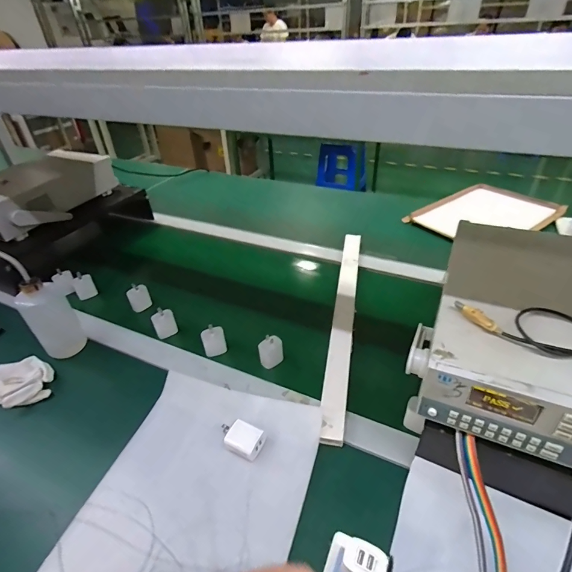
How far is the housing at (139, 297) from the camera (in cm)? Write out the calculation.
Endpoints: (133, 284), (144, 310)
Real size: about 6.6 cm
Size in pixels = sqrt((144 - 133)^2 + (310 - 284)^2) = 28 px
Focal length: about 350 px
Distance from the camera = focal length * real size / size in pixels = 350 * 6.6 / 28 = 82.5 cm
